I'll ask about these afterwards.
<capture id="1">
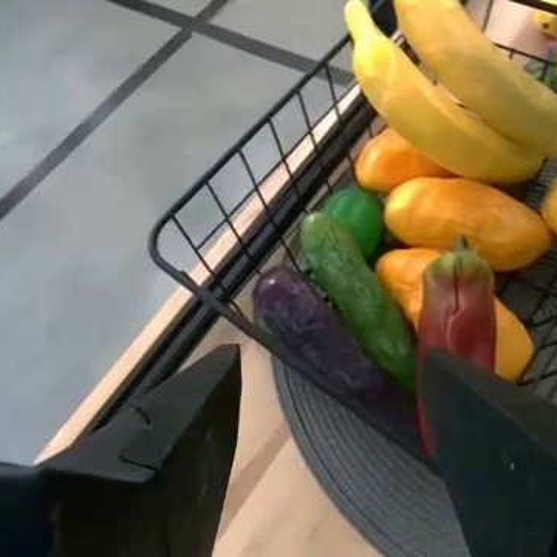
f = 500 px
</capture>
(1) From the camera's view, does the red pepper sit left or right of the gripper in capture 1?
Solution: Right
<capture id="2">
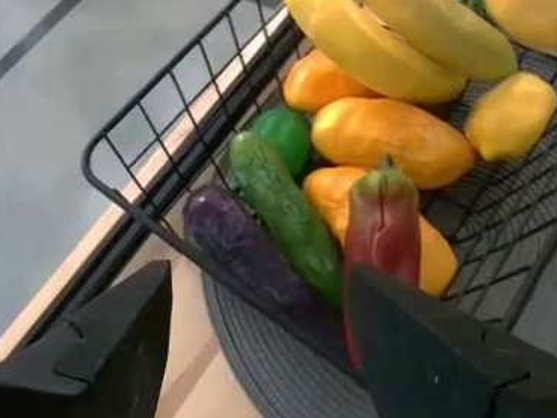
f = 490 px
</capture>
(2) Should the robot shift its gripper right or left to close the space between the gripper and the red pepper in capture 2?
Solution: Right
